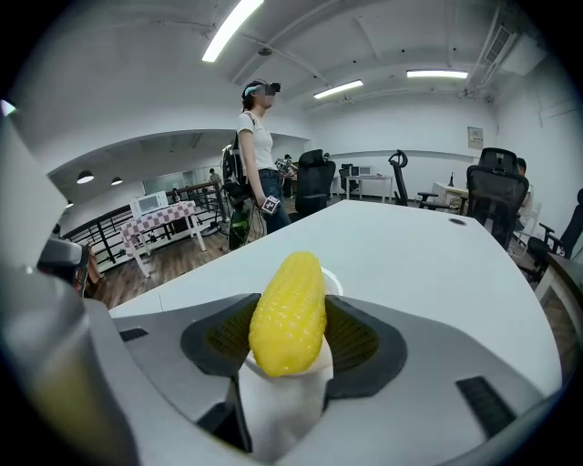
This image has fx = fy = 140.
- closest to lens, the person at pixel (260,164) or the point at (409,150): The person at pixel (260,164).
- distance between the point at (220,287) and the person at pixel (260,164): 84 centimetres.
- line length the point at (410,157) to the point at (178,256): 582 centimetres.
